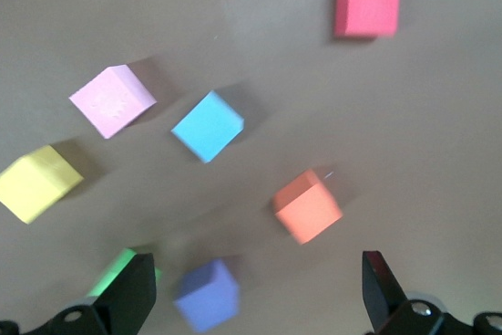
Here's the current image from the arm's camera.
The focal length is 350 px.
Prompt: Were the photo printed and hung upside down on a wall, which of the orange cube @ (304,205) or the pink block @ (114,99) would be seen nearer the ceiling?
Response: The orange cube

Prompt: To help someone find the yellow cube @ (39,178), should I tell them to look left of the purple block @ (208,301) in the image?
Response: Yes

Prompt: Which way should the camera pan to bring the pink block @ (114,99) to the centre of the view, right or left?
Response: Left

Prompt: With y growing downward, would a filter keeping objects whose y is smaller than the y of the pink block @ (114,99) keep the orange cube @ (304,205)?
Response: No

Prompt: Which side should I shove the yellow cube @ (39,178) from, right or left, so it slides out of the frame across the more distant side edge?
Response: Left

